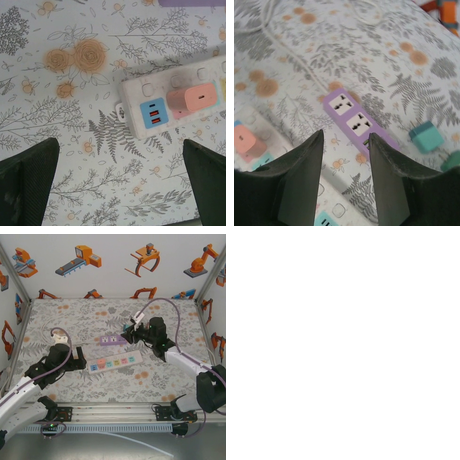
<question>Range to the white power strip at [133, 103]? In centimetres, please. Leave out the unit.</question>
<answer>25.5</answer>
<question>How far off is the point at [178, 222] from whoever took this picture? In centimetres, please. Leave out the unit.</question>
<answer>31.1</answer>
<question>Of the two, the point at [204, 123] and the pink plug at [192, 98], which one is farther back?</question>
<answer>point at [204, 123]</answer>
